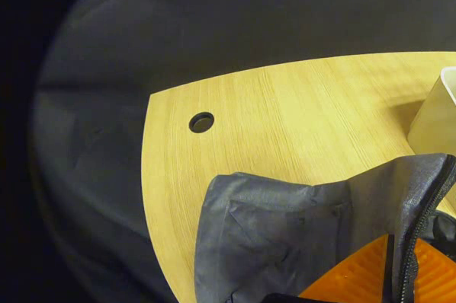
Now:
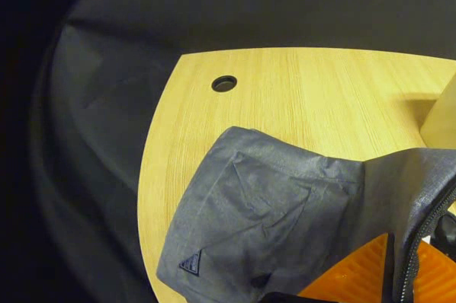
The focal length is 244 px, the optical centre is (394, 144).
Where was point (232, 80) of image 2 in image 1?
[208, 116]
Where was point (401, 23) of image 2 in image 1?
[371, 26]
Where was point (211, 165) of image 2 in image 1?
[211, 218]
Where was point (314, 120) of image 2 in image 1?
[300, 146]
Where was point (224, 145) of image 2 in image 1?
[216, 196]
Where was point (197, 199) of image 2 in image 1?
[211, 253]
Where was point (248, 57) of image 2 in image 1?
[219, 87]
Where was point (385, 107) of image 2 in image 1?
[369, 119]
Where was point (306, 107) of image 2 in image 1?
[289, 133]
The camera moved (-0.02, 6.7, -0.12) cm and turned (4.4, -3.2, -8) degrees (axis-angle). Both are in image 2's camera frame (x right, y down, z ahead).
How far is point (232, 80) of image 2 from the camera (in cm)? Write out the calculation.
In image 1: (208, 116)
Lens distortion: too large to triangulate
Depth by eye ≈ 43.6 cm
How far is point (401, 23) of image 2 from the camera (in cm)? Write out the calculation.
In image 1: (371, 26)
Lens distortion: too large to triangulate
Depth by eye ≈ 58.2 cm
